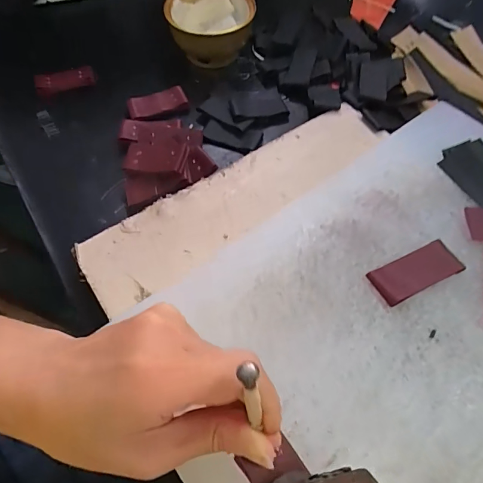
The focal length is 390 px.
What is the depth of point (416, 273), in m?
0.262
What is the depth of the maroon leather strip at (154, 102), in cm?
41.2
